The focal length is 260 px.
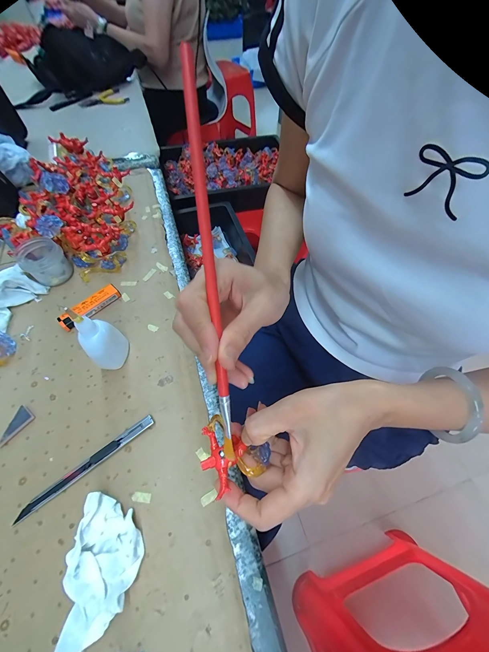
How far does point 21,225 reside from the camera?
0.447m

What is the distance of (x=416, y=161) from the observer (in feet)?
0.546

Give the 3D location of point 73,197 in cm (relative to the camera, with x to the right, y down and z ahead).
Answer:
(-28.9, -21.8, 44.4)

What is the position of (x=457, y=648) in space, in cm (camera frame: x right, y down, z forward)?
(33.4, 50.4, 41.1)

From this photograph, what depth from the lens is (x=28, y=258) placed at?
15.13 inches

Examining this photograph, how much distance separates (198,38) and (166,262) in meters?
1.144

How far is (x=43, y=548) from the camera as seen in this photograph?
0.750 feet

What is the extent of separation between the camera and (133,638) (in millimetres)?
200

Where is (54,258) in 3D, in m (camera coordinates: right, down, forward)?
(-0.260, -0.093, 0.358)

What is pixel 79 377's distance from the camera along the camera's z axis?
30.8 centimetres

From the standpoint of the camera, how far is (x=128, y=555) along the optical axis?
216 millimetres

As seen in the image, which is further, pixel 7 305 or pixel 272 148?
pixel 272 148

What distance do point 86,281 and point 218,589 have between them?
390 mm

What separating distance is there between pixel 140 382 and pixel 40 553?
0.531 feet

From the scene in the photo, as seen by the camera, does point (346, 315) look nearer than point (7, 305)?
Yes

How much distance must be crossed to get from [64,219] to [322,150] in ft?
1.277

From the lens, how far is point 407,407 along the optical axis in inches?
8.06

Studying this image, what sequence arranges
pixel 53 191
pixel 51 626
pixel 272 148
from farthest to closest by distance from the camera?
1. pixel 272 148
2. pixel 53 191
3. pixel 51 626

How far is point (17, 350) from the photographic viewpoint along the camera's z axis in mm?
328

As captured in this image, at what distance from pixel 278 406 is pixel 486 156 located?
0.641 ft

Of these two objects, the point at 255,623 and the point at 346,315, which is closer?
the point at 255,623

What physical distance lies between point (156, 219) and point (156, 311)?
0.199 meters

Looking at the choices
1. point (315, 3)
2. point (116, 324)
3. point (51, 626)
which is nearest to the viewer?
point (315, 3)
